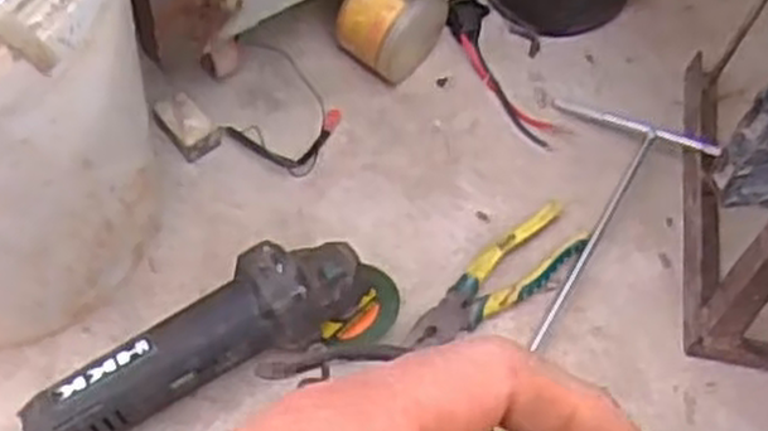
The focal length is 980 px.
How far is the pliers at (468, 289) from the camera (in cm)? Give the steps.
Edge pixels: (420, 347), (584, 234)
Physical size across the view ≈ 16.1 cm
Size in pixels = √((584 − 420)² + (347 − 234)²) = 199 px
Distance = focal length × physical size / size in pixels = 980 × 16.1 / 199 = 79.3 cm
